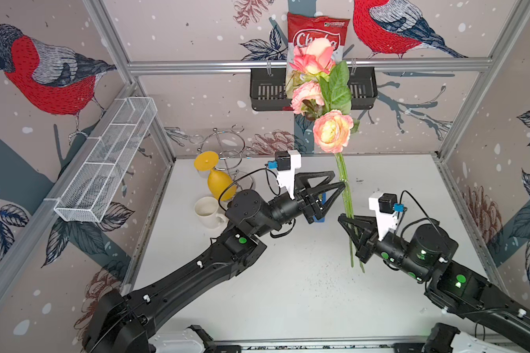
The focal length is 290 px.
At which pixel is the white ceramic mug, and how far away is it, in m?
(206, 209), 0.984 m
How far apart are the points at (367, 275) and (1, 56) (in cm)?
102.6
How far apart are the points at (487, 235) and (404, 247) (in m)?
0.625
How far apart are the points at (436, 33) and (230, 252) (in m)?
0.904
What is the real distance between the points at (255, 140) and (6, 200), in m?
0.804
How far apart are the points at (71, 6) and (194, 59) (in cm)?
32.5
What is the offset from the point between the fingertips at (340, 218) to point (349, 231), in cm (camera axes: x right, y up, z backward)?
1.9, -2.6, 1.5
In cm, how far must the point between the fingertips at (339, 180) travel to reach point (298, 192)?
9.6
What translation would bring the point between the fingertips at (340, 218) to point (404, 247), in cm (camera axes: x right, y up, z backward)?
11.8, -4.7, 7.1
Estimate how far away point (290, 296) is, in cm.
85.5
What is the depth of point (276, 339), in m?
0.794
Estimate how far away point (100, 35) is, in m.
0.846
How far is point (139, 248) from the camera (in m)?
1.016
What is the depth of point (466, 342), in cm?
62.4
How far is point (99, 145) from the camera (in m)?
0.781
